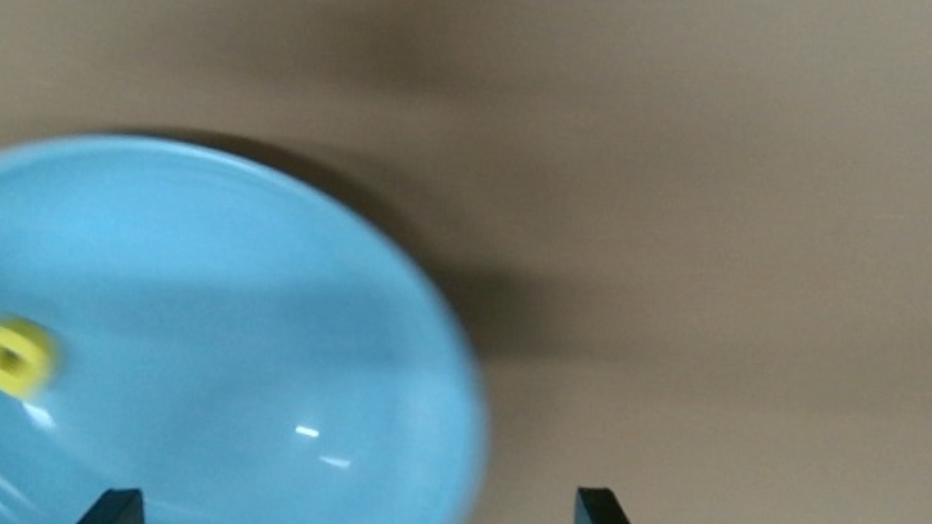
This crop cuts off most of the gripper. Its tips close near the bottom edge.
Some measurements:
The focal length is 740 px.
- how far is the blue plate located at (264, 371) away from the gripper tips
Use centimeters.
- About 9.3 cm
